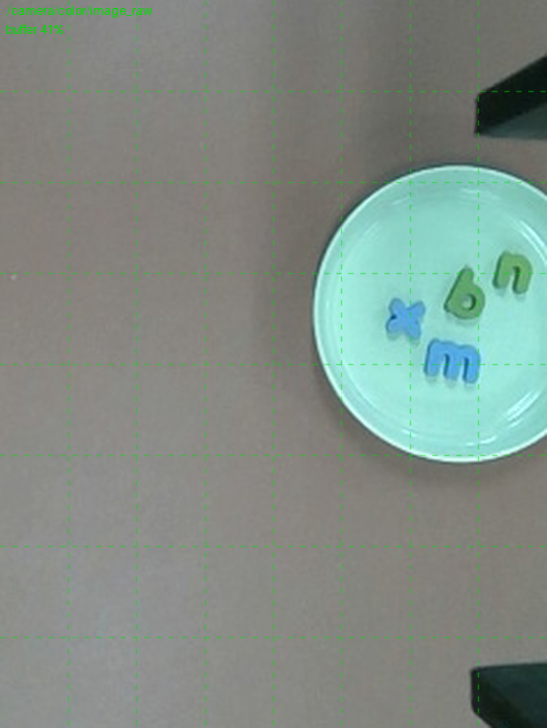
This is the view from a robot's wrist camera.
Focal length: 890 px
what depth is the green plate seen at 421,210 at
approximately 63.1cm

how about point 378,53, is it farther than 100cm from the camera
no

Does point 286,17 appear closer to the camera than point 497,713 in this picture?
no

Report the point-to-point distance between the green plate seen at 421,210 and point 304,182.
approximately 8.4cm

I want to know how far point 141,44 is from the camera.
approximately 61.7cm

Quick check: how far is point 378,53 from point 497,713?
approximately 56.5cm

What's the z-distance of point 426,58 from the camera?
approximately 63.9cm

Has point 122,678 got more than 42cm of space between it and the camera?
yes

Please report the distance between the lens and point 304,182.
approximately 62.9cm

